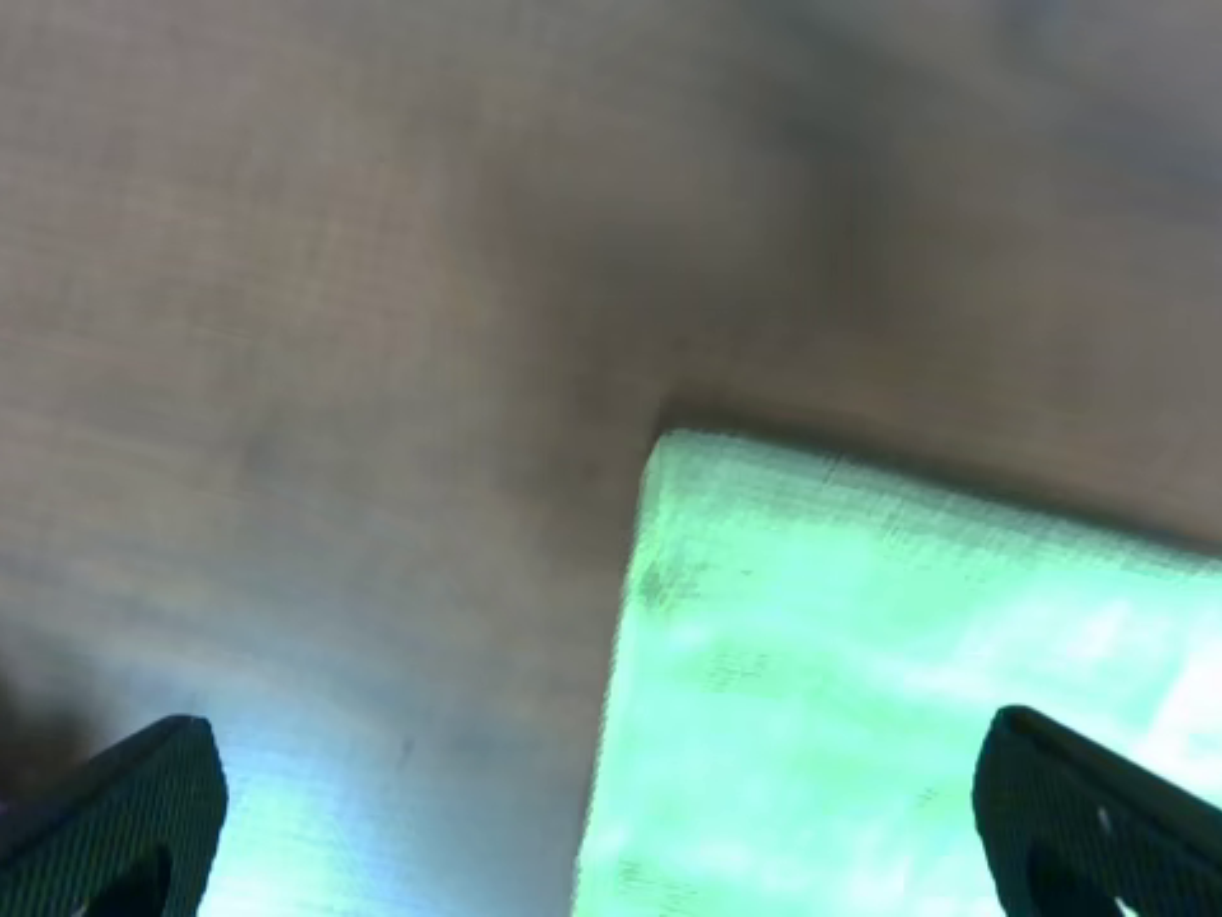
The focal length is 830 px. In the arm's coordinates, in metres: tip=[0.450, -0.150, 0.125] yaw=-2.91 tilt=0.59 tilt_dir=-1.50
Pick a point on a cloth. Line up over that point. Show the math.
Cloth: pixel (859, 602)
Going straight down, the gripper lands at: (526, 645)
Gap right in the image ≈ 0.094 m
Gap up in the image ≈ 0.013 m
Image right, in the arm's axes = (cos(yaw), sin(yaw)) = (cos(-2.91), sin(-2.91)) = (-0.973, -0.230)
Image up, in the arm's axes = (-sin(yaw), cos(yaw)) = (0.230, -0.973)
Move = gap right · image right + gap up · image up = 0.094 · (-0.973, -0.230) + 0.013 · (0.230, -0.973) = (-0.088, -0.034) m
New position = tip + move = (0.450, -0.150) + (-0.088, -0.034) = (0.362, -0.184) m
Distance to move = √((-0.088)² + (-0.034)²) = 0.094 m
Already lined up (within 0.02 m)? 0.094 ≥ 0.02, so no
